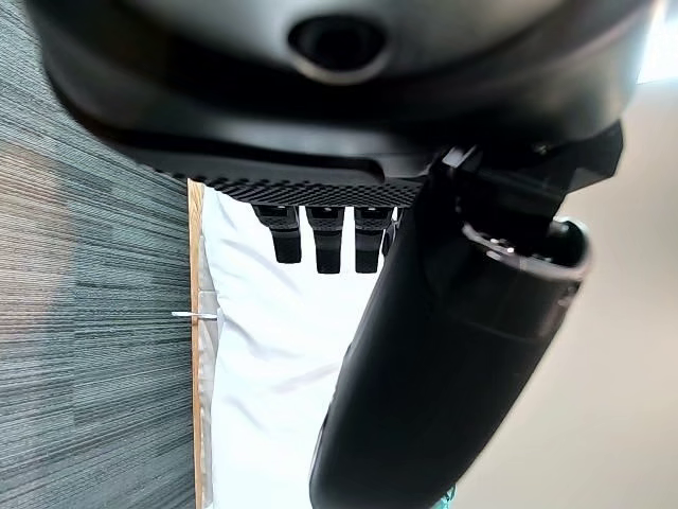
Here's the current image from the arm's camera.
What's the depth to the spot at (326, 370)? Answer: 467 mm
How far is the spot at (75, 323) from the spot at (380, 182)? Answer: 842 mm
Which is further off, the spot at (182, 284) or the spot at (275, 355)? Answer: the spot at (182, 284)
